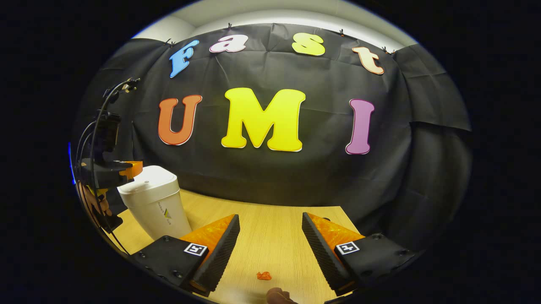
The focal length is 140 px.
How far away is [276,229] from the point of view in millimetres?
498

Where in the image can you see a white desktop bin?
(154, 207)

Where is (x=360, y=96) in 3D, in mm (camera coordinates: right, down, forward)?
(497, -374, 557)

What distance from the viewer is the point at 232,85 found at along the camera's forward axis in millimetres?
576

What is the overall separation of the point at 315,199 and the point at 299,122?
459 mm

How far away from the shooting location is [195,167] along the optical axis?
0.642 m

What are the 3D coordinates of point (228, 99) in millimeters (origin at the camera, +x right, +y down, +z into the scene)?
(-207, -309, 582)

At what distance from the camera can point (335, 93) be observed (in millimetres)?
570

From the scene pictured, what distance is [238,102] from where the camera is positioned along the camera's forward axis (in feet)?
1.893

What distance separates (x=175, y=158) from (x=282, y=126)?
0.625 meters

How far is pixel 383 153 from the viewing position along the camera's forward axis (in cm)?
59.3

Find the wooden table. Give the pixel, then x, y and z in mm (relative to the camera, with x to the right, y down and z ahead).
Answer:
(270, 245), at (0, 380, 401)

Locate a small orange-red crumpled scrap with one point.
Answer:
(264, 275)

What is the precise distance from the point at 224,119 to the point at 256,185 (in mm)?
402

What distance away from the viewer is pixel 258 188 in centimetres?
66.0

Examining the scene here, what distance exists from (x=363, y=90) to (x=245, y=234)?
3.293ft

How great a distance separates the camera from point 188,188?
0.676 metres
